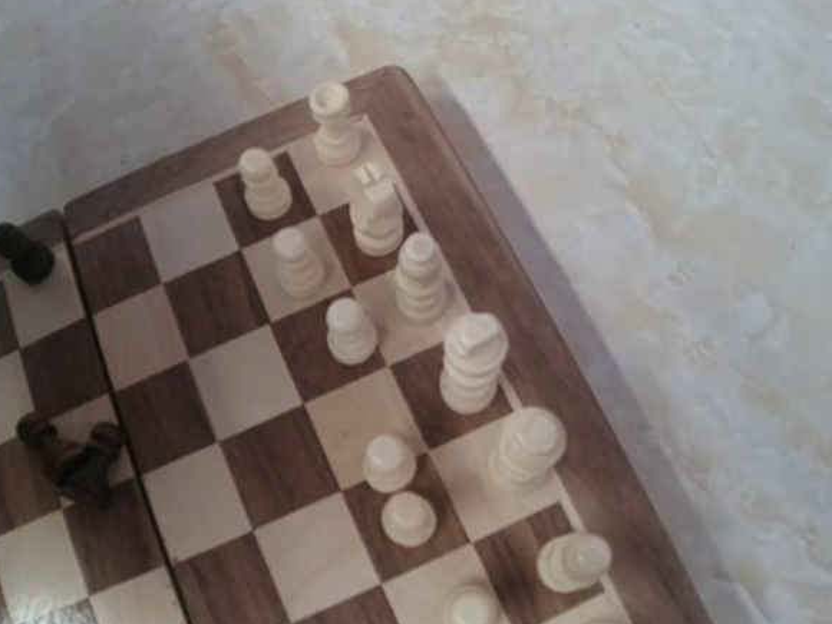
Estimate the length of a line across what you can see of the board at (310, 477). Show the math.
Real size: about 14.2 cm
Endpoints: (165, 544), (571, 359)
Size in the image = sqrt((571 - 165)^2 + (544 - 359)^2) = 446 px
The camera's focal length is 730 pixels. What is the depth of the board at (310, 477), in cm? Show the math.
Distance = focal length * real size / size in the image = 730 * 14.2 / 446 = 23.2 cm
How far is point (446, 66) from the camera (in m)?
0.305
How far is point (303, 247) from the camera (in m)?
0.223
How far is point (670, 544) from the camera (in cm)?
20.8
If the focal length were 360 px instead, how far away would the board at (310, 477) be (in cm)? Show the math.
Distance = focal length * real size / size in the image = 360 * 14.2 / 446 = 11.5 cm
